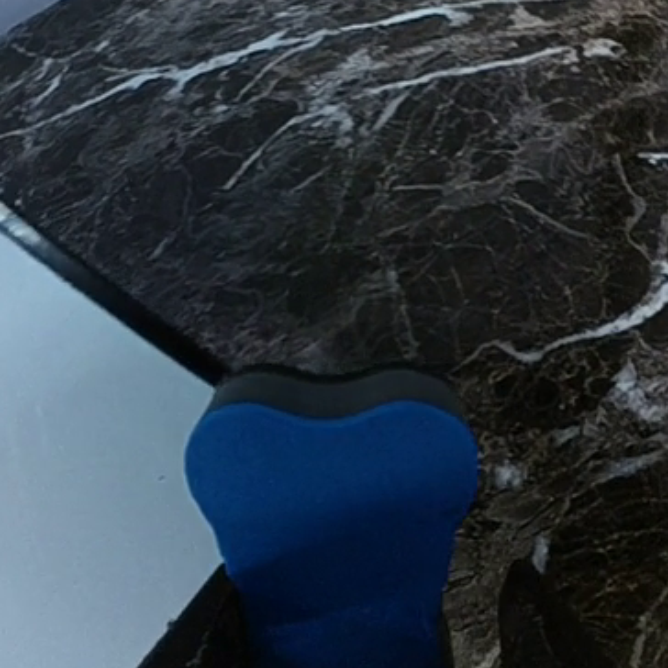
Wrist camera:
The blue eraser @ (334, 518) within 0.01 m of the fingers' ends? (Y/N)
N
